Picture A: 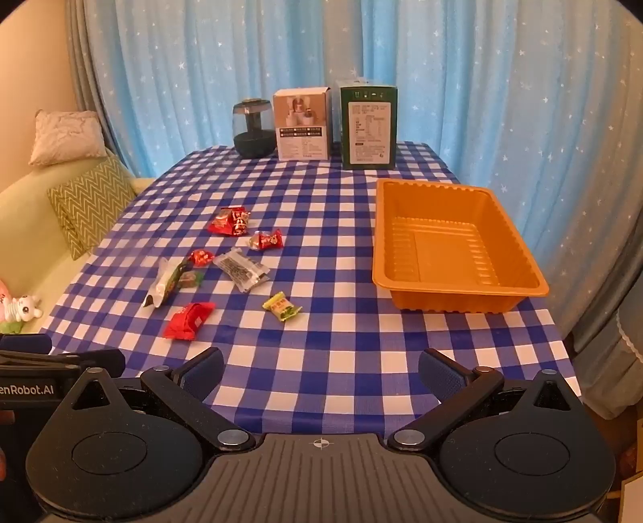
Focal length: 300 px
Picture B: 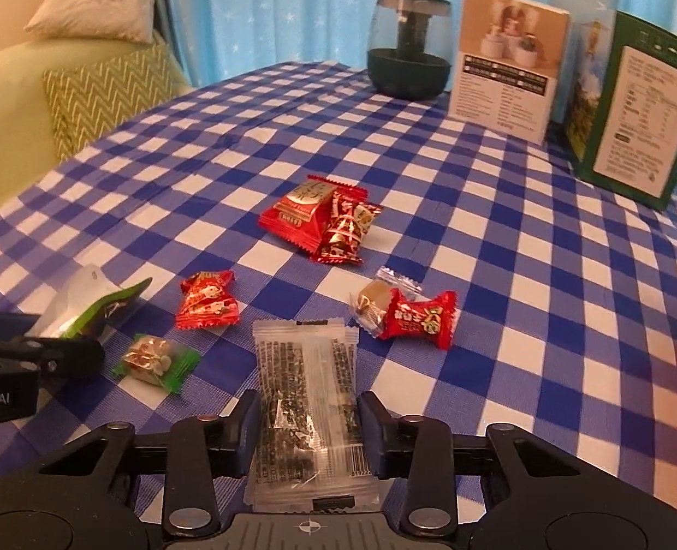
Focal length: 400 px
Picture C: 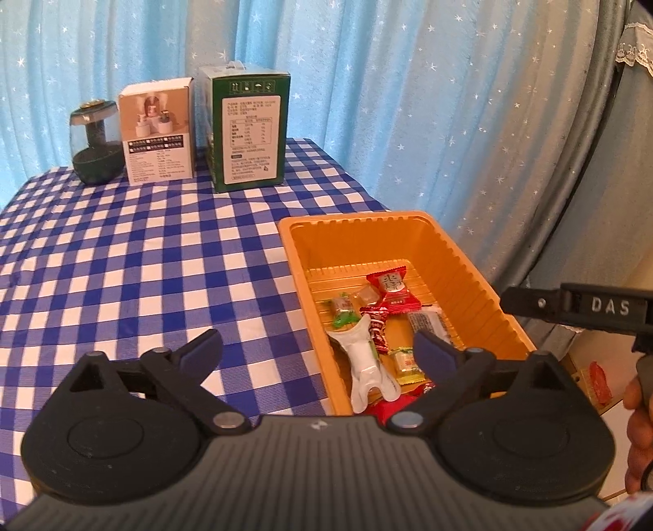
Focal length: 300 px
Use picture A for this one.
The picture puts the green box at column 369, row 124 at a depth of 598 millimetres.
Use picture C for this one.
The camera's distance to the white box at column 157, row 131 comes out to 455 millimetres.
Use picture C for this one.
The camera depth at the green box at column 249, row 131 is 449 millimetres.
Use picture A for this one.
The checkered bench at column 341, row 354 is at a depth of 319 millimetres.
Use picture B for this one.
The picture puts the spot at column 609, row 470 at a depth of 154 millimetres.
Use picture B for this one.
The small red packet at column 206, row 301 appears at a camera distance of 205 millimetres.
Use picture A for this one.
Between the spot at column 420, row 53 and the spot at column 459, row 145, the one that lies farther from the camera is the spot at column 459, row 145.
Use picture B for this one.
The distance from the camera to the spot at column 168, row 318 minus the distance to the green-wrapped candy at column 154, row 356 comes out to 38 millimetres.
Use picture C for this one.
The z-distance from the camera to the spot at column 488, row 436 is 48 millimetres.
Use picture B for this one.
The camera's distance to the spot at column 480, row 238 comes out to 288 millimetres.
